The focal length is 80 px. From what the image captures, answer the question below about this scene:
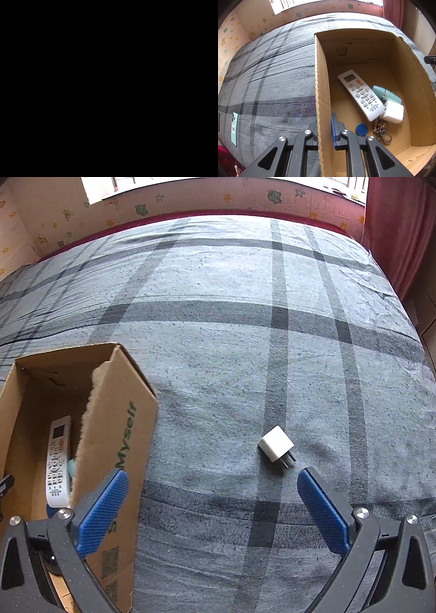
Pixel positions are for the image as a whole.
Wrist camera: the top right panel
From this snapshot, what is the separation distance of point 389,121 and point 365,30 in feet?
0.71

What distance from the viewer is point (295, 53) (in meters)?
0.30

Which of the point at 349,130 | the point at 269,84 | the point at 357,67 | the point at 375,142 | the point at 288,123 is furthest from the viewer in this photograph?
the point at 269,84

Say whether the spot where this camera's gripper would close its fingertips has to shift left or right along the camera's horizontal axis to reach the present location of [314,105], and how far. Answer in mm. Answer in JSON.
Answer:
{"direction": "left", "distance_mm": 26}

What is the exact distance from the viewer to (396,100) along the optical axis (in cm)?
14.4

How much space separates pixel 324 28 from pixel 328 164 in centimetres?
54.1

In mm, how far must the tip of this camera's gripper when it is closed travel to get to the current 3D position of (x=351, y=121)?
72

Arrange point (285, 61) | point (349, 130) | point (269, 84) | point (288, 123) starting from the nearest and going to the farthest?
point (349, 130) < point (288, 123) < point (269, 84) < point (285, 61)

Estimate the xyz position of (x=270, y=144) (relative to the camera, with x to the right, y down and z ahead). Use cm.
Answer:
(-14.8, 13.4, 15.9)

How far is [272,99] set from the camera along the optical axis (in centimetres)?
22.2

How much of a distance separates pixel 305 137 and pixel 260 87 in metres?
0.31

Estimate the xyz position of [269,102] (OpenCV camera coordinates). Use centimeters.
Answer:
(-17.6, 2.6, 22.0)

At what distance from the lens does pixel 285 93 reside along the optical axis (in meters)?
0.23

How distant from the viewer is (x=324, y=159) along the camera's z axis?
0.06 metres

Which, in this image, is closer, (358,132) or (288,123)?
(358,132)

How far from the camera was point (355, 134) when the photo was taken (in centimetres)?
7.4

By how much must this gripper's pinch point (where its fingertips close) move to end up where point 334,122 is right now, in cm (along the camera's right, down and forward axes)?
(1.1, 0.0, -3.3)

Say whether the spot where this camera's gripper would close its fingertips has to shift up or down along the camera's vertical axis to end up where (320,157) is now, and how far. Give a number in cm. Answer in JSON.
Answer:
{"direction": "down", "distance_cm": 2.1}

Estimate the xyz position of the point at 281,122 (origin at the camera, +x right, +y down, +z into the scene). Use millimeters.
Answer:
(-111, 72, 186)

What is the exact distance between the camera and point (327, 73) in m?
0.14

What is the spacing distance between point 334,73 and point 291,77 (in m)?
0.13

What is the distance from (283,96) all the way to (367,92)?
0.724 ft

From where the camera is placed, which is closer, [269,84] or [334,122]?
[334,122]

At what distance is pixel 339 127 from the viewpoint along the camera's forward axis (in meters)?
0.09

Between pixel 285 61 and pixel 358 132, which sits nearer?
pixel 358 132

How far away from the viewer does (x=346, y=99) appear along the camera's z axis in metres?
0.19

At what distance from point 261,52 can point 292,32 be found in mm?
257
